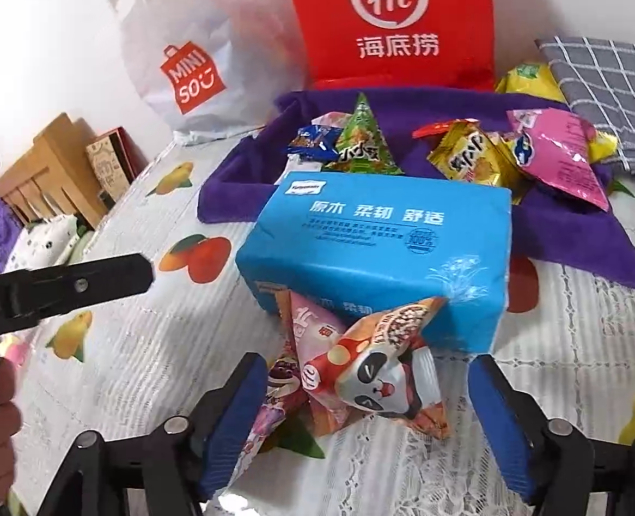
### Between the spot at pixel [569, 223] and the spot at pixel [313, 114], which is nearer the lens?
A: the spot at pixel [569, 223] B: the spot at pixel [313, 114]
A: the spot at pixel [569, 223]

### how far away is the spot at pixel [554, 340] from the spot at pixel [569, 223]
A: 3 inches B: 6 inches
A: 3 inches

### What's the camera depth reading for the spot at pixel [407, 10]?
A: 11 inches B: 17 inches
A: 11 inches

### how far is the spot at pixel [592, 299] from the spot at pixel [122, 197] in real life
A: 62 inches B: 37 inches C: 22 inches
C: 22 inches

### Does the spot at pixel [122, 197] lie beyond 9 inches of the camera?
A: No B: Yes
B: Yes

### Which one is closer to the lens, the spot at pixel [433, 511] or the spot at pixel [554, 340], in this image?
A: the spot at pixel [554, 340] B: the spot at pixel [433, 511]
B: the spot at pixel [433, 511]

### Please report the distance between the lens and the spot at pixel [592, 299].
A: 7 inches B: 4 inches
A: 7 inches

